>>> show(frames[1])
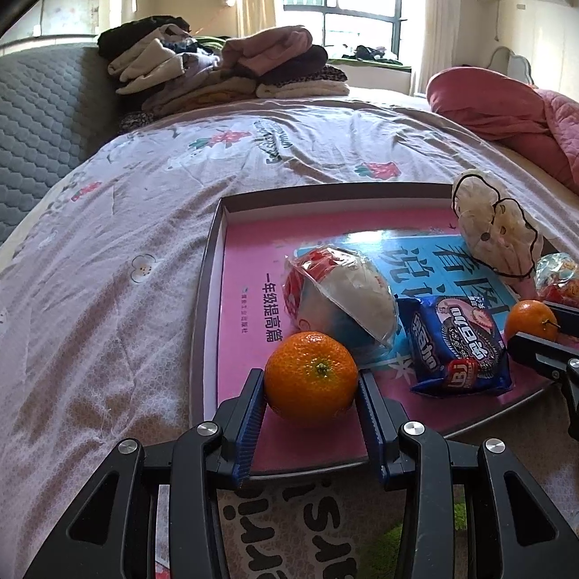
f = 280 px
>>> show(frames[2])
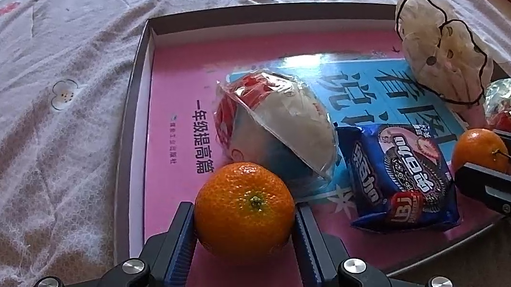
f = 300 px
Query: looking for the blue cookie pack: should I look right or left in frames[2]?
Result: right
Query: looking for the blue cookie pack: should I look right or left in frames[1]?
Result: right
